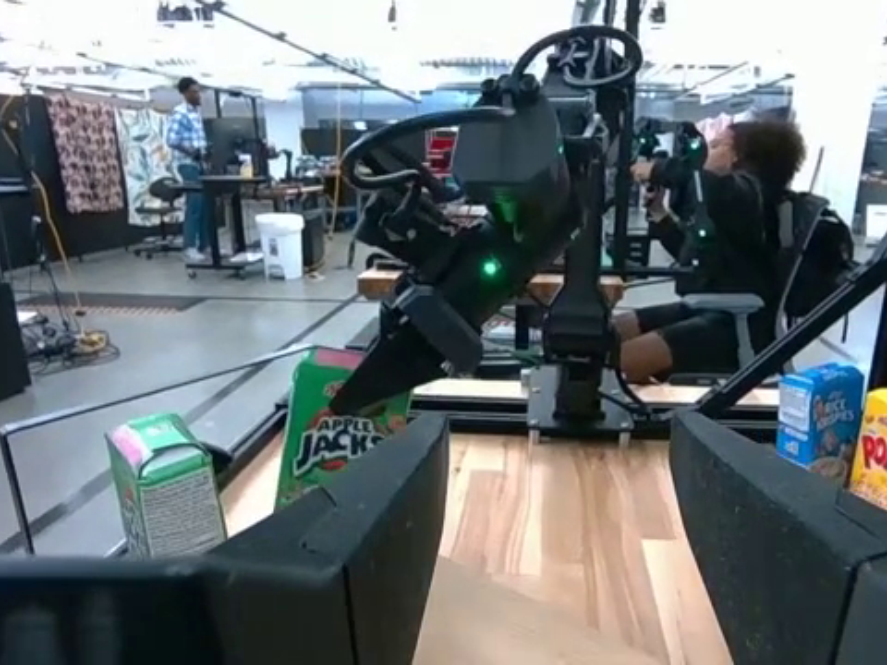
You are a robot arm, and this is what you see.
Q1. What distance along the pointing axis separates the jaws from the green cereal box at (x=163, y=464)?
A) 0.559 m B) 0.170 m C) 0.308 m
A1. B

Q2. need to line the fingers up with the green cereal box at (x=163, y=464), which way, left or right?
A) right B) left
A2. B

